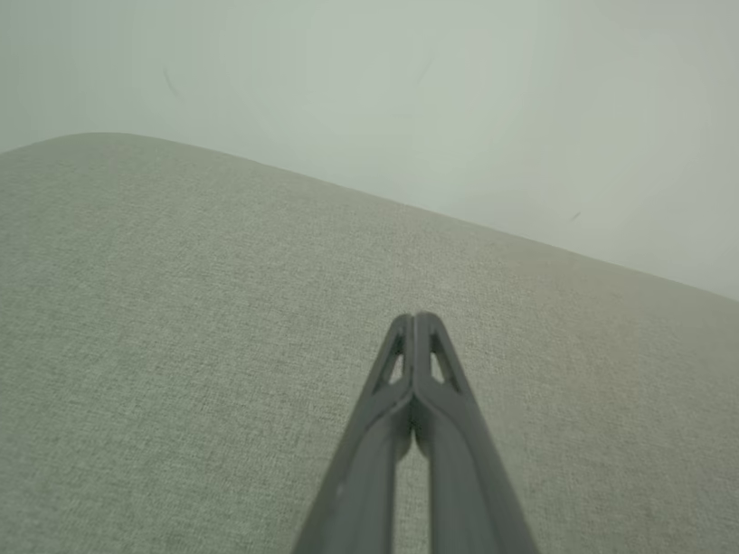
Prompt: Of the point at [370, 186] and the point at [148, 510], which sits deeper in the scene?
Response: The point at [370, 186]

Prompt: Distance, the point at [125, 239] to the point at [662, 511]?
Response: Around 345 mm

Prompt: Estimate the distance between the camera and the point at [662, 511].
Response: Around 192 mm

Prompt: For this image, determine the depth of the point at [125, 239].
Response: Around 290 mm

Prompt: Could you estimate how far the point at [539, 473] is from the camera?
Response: Around 197 mm

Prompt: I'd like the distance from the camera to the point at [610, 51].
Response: Around 516 mm

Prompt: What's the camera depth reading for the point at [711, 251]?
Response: Around 611 mm

